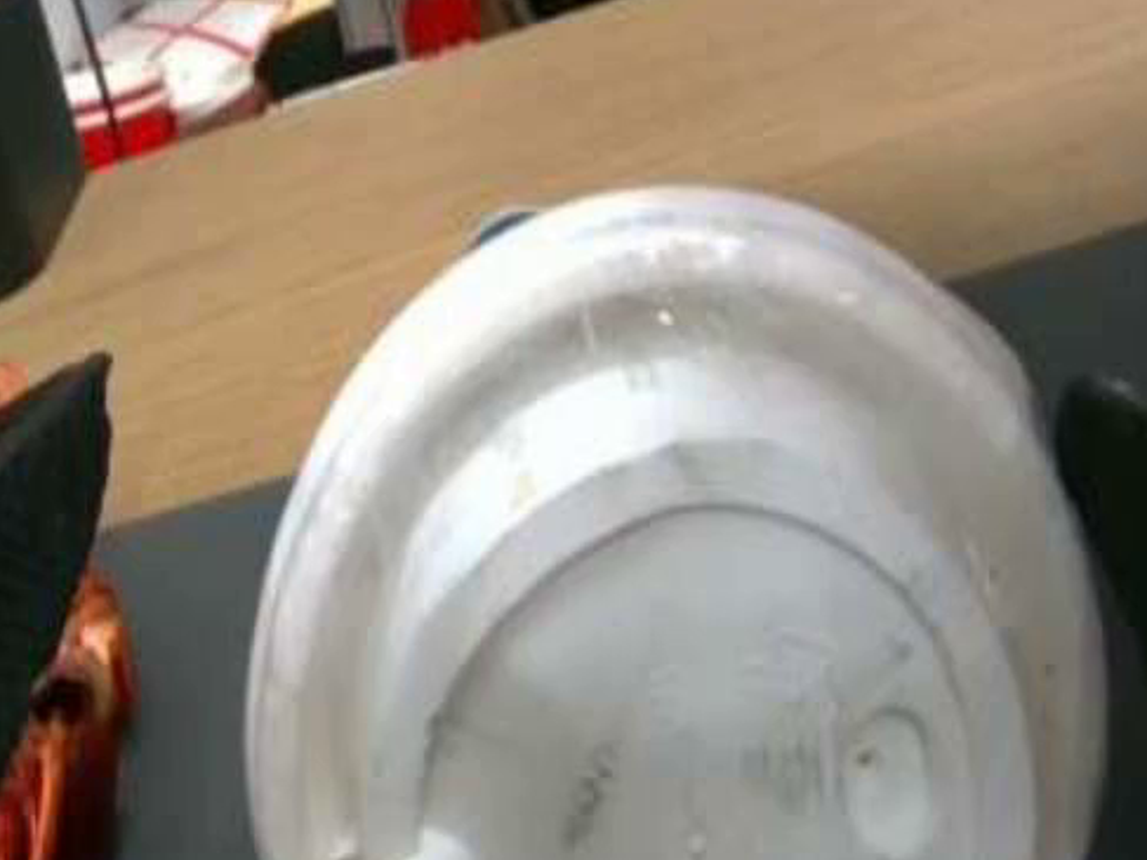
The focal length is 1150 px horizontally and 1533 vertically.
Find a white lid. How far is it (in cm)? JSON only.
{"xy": [667, 677], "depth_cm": 10.8}
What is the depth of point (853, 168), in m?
0.312
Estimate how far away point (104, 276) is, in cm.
40.7
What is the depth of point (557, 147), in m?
0.379
